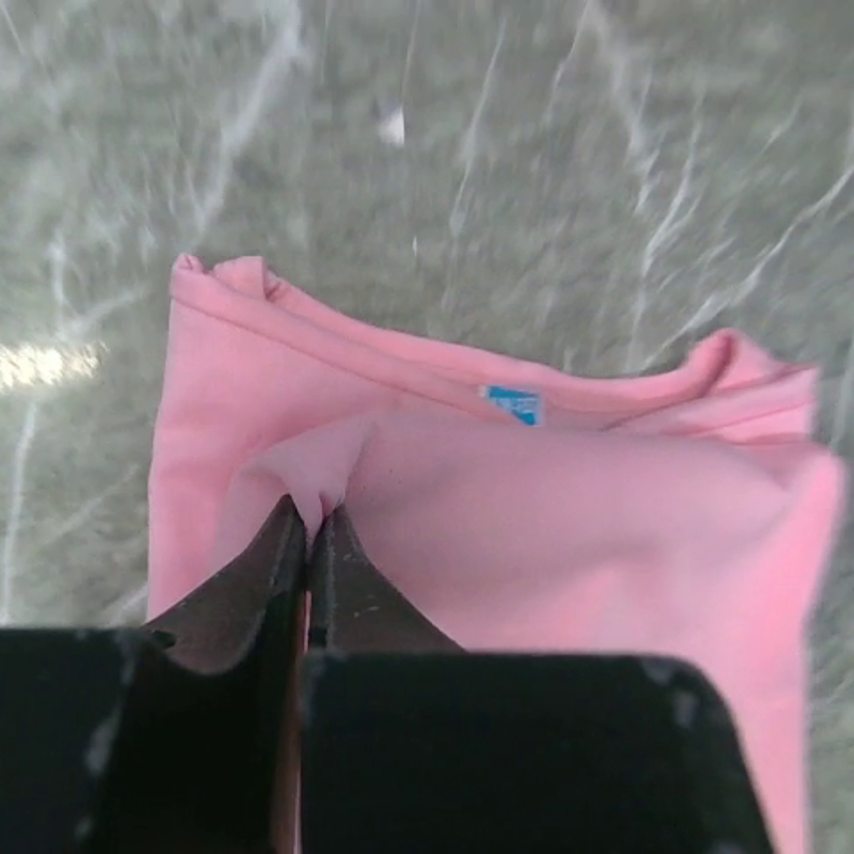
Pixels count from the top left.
**Question:** Sideways distance, fingertips to the pink cloth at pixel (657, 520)?
**Answer:** right: 4.4 inches

**Question:** After a 0.9 inches push forward along its pointing axis, is the end effector still shy of the pink cloth? Reply YES or NO.
**Answer:** YES

**Question:** Compared with the jaws, is the blue label on the left or the right?
**Answer:** right

**Question:** After going 4.3 inches forward, am I still short of the blue label? Reply YES or NO.
**Answer:** NO

